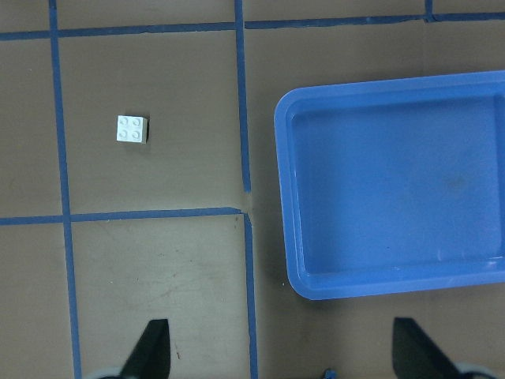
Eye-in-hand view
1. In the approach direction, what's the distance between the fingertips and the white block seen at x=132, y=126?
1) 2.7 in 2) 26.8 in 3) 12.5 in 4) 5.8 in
3
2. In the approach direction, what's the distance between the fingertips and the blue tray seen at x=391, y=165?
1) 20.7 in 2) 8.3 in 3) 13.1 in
3
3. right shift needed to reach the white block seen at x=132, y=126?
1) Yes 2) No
2
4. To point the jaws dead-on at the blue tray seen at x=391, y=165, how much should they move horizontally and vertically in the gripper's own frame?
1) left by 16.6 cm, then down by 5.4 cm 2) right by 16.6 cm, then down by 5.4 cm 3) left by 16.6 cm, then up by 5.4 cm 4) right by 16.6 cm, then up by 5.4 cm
4
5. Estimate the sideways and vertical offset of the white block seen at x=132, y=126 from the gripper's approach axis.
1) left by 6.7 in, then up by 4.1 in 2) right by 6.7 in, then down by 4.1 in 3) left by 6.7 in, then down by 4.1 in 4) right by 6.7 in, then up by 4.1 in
1
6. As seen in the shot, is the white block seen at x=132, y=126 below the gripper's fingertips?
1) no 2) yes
1
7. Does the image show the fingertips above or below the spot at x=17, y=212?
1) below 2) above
1
